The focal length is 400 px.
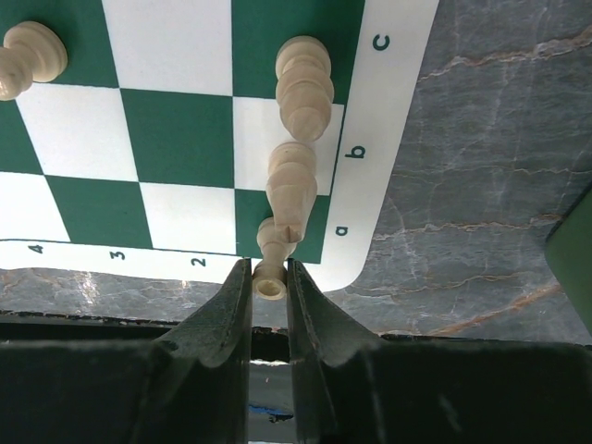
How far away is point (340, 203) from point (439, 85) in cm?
5.4

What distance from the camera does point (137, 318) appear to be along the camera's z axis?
0.694 ft

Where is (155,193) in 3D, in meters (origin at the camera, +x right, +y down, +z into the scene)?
(-0.055, -0.011, 0.155)

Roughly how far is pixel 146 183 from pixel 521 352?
0.14m

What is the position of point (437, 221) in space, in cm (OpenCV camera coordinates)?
(5.7, 0.0, 16.6)

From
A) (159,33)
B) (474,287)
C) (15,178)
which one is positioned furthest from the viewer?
(474,287)

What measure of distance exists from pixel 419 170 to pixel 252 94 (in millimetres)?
67

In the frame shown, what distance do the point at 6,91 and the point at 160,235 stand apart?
0.268 feet

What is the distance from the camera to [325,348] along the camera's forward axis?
72mm

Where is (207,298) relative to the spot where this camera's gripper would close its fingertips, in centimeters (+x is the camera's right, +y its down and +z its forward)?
(-3.5, 2.1, 5.0)

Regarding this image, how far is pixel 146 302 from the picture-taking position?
0.661 ft

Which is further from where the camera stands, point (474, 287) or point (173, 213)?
point (474, 287)

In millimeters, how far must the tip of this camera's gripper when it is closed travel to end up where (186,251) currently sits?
48

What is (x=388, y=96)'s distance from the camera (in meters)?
0.13

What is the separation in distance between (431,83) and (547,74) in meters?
0.04

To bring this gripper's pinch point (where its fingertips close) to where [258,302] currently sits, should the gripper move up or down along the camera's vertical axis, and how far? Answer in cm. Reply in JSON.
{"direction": "down", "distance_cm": 2.3}

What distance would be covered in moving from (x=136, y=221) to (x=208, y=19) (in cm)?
8.8

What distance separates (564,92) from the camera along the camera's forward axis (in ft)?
0.43

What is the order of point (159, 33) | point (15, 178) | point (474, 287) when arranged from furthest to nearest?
point (474, 287) → point (15, 178) → point (159, 33)

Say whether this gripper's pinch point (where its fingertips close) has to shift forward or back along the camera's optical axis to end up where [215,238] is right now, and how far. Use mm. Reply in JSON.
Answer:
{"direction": "forward", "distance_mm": 21}

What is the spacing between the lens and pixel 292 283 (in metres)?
0.12

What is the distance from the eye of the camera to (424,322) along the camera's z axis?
0.693 feet

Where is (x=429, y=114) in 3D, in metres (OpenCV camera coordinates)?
(0.044, -0.036, 0.135)

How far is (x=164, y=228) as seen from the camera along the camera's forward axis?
0.17 m

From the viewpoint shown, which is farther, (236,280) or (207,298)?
(207,298)

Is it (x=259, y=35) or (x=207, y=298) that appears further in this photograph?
(x=207, y=298)

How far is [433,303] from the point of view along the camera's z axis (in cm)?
20.1
